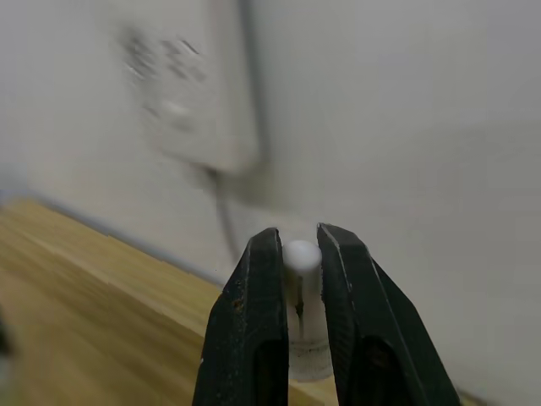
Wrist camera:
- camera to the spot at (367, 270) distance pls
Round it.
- ~7 cm
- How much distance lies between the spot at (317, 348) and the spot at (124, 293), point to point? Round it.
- ~34 cm
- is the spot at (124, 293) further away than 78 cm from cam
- no
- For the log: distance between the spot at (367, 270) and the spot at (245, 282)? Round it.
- ~3 cm
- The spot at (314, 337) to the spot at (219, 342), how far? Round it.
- ~4 cm
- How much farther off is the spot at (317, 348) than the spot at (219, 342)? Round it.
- ~3 cm
